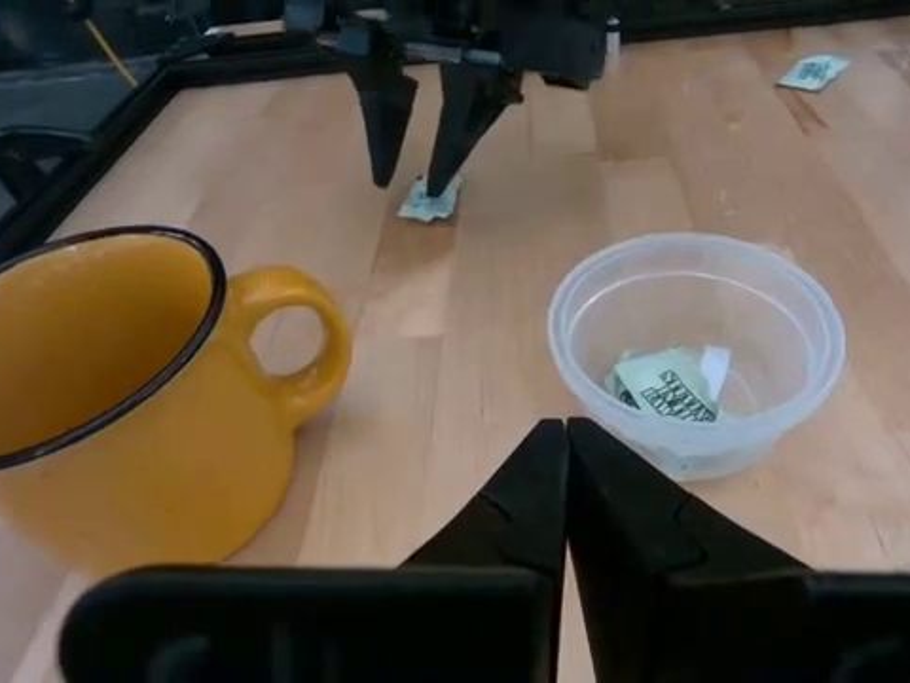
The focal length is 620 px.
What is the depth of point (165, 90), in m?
0.583
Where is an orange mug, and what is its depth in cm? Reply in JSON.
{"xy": [78, 321], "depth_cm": 24.3}
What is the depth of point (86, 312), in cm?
24.2
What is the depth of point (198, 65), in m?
0.599
